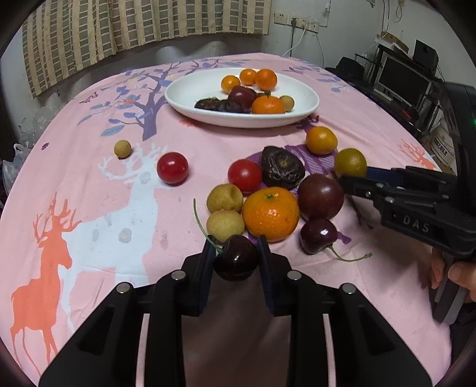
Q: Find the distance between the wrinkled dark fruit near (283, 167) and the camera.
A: Estimated at 6.3 inches.
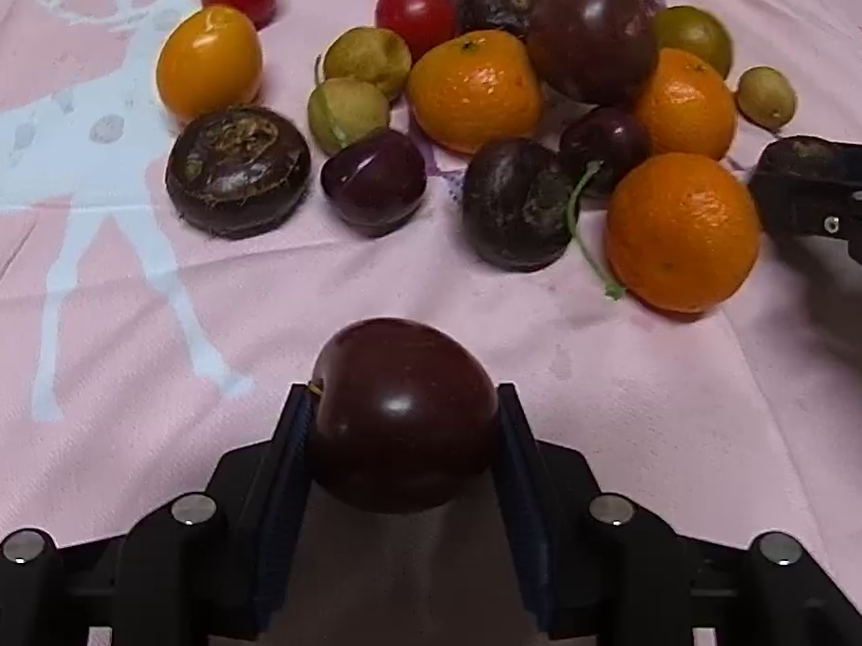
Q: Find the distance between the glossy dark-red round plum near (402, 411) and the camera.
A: Estimated at 3.7 inches.
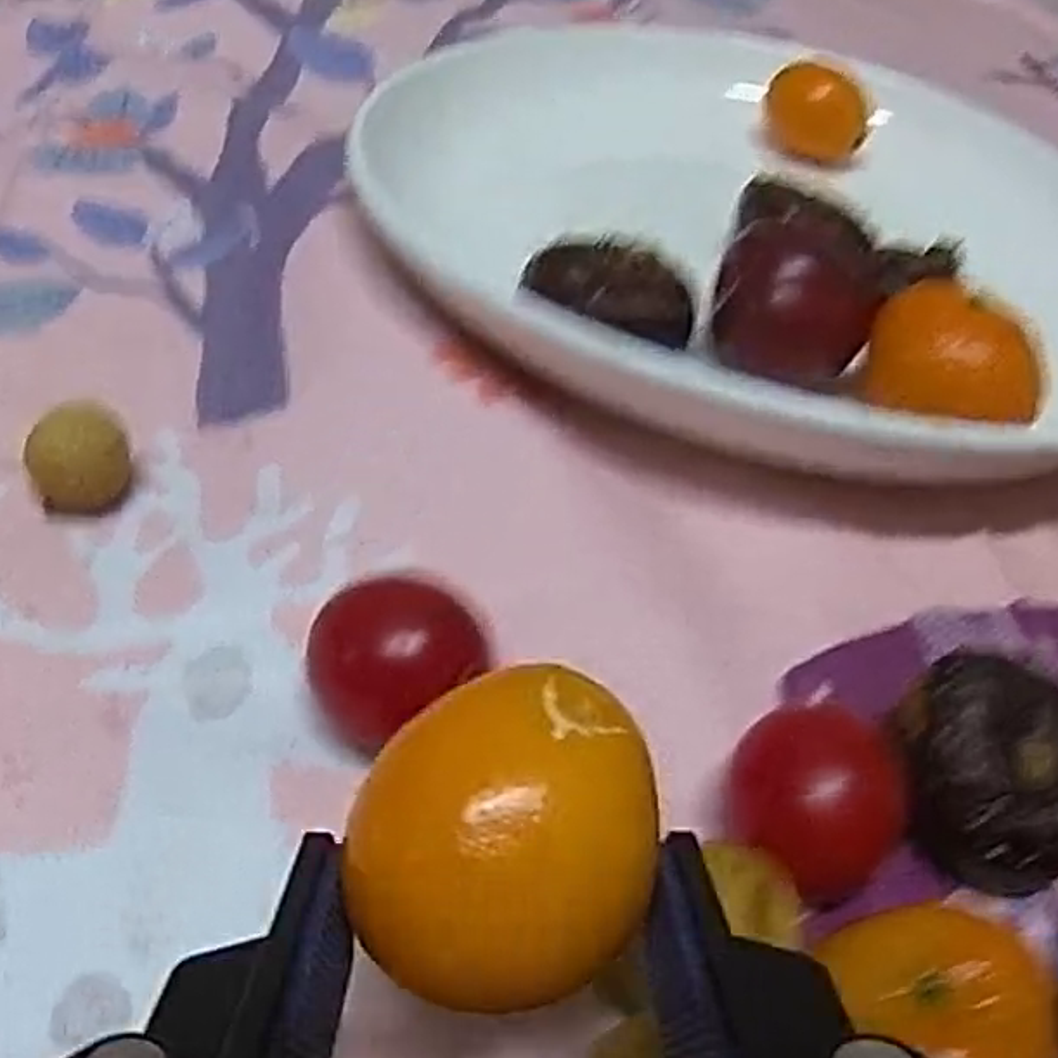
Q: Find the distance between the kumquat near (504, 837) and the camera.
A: Estimated at 4.1 inches.
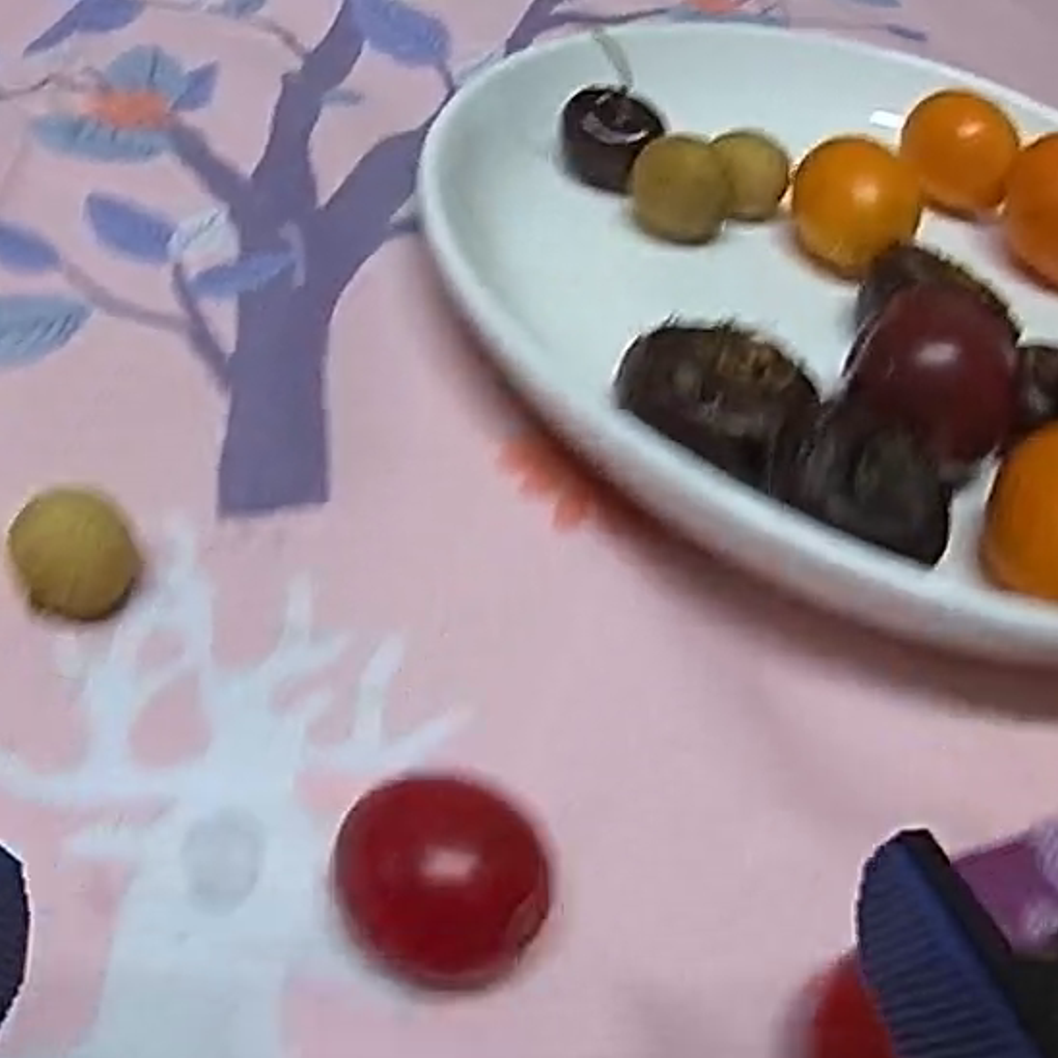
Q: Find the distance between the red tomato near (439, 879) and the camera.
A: Estimated at 6.1 inches.
